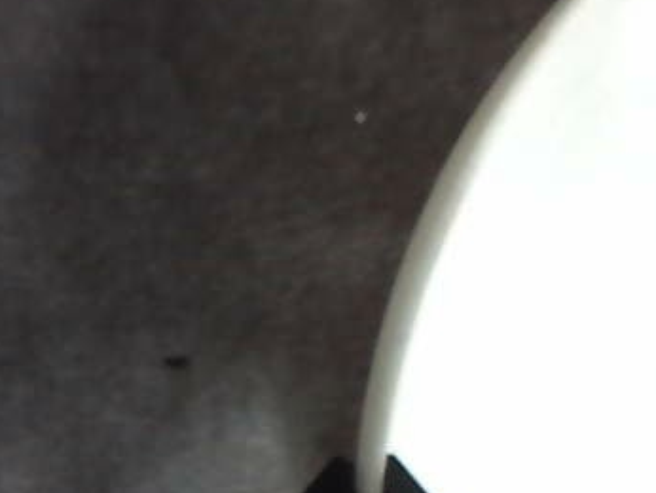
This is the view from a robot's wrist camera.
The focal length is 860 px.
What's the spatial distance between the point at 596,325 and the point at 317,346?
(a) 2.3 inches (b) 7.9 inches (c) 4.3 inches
(a) 2.3 inches
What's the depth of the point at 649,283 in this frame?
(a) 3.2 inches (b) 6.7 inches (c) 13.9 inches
(b) 6.7 inches
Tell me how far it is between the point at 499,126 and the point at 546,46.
0.5 inches
